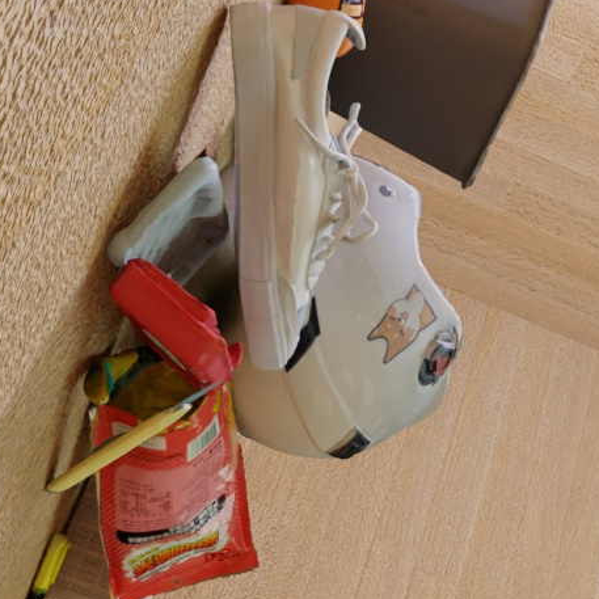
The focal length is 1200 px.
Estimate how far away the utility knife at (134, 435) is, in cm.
76.4
